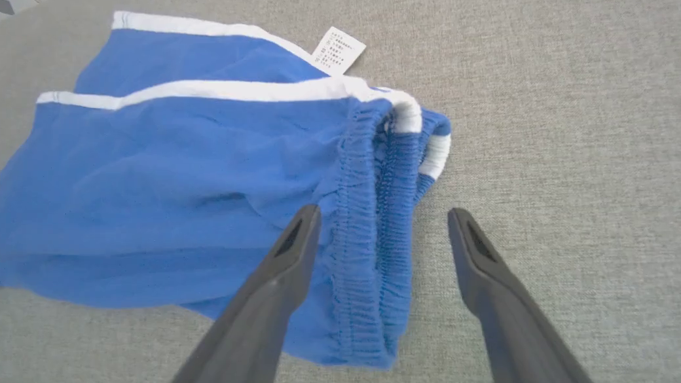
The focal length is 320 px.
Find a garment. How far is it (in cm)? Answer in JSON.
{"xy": [205, 135], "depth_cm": 17.7}
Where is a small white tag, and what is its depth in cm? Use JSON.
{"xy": [338, 50], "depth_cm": 19.4}
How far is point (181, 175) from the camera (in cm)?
16.7
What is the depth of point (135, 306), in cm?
17.3
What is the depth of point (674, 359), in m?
0.12
